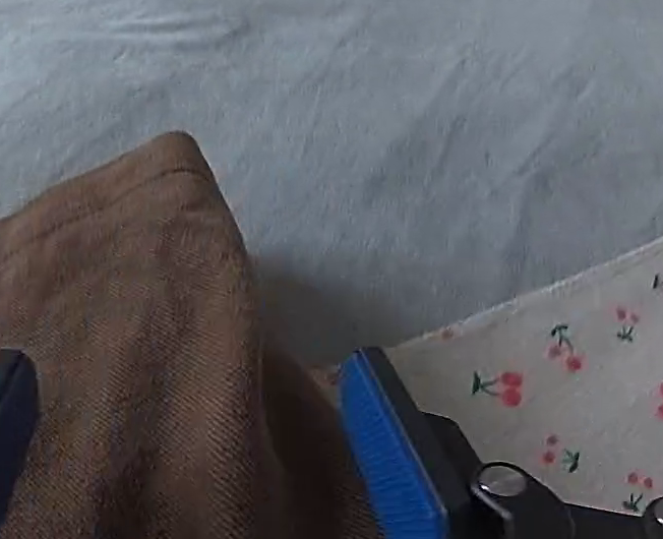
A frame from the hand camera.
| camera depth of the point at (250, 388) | 140 mm |
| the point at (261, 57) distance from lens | 279 mm |
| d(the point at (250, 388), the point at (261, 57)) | 188 mm |
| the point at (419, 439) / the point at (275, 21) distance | 260 mm |
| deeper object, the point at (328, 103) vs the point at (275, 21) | the point at (275, 21) |
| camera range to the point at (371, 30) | 299 mm |
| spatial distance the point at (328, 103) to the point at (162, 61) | 85 mm |
